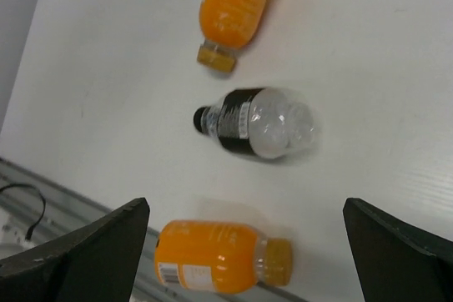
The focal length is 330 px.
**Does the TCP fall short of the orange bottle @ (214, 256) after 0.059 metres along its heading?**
No

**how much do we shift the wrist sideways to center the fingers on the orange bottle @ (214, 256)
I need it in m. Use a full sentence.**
For the fingers to line up with the orange bottle @ (214, 256), the hand should shift 0.03 metres left.

